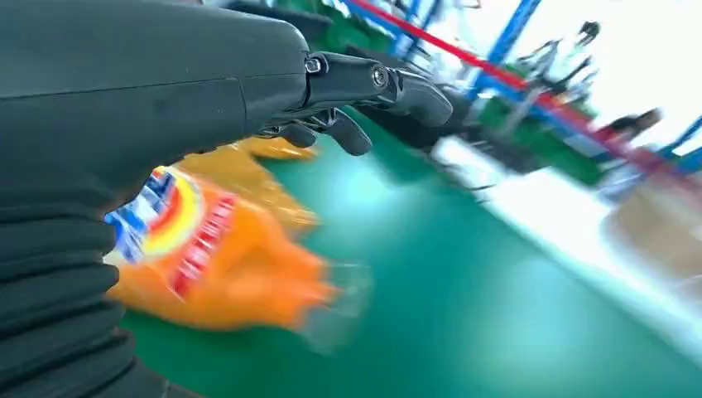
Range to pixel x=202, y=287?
8.0 in

